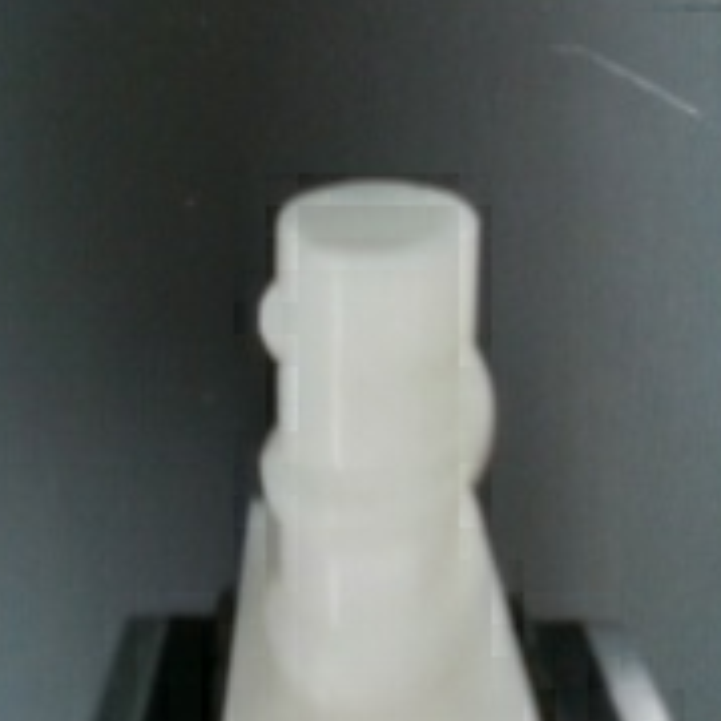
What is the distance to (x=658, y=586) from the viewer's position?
0.115m

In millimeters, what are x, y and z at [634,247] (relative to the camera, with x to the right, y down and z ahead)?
(46, -11, 109)

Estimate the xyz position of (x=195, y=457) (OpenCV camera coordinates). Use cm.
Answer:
(-2.8, 0.9, 10.6)

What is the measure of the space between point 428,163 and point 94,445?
61mm

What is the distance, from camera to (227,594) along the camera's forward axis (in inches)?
4.25

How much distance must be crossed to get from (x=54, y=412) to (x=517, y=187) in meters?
0.079

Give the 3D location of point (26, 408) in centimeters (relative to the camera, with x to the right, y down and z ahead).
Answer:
(-5.5, 0.4, 10.2)

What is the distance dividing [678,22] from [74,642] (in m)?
0.116

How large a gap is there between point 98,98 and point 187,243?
1.9 centimetres

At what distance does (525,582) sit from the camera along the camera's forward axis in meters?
0.112

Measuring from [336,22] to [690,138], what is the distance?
0.198 feet

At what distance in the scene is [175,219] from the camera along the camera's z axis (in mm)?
102

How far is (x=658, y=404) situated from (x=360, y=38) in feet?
0.203

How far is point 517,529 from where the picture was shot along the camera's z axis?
111 millimetres

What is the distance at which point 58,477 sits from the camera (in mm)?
104

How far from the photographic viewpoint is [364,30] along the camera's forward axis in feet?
0.335

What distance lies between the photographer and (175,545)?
10.7cm

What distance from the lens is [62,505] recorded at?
10.4cm
